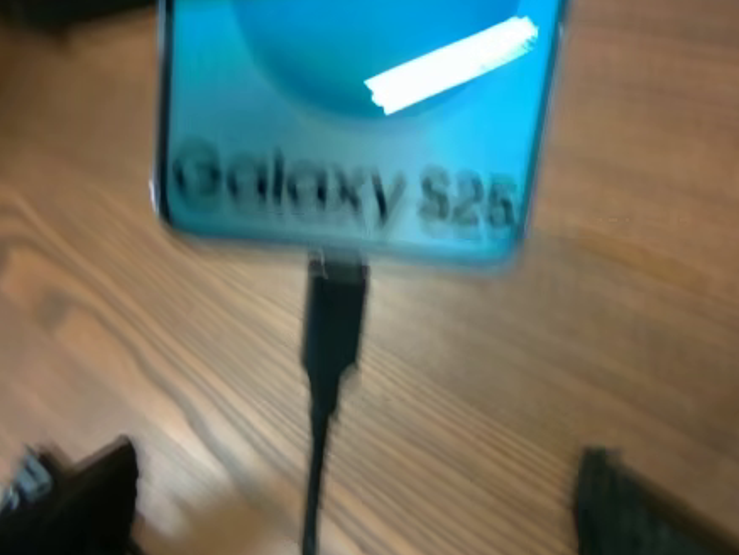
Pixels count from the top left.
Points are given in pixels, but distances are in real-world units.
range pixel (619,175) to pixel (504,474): 0.20 meters
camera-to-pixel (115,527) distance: 0.09 meters
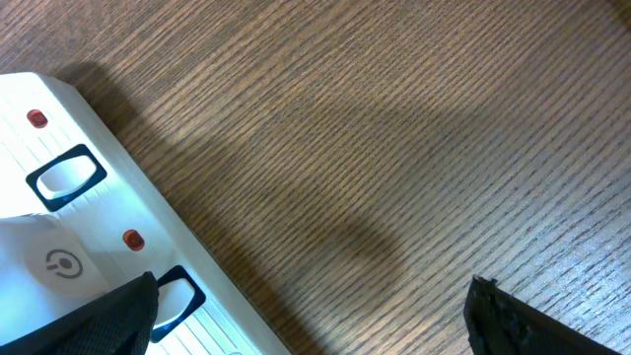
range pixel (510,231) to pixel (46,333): 0.14 meters
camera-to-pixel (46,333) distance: 0.06 meters
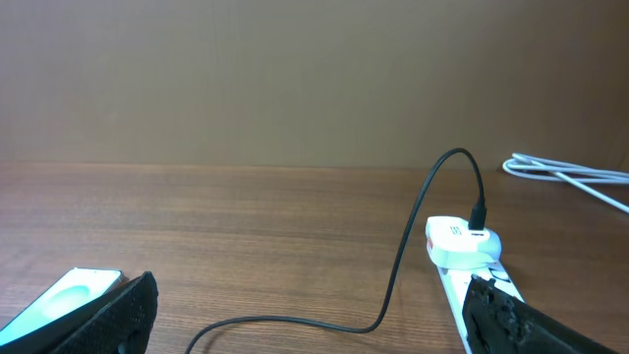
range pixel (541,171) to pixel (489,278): 0.38 meters
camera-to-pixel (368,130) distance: 0.61 meters
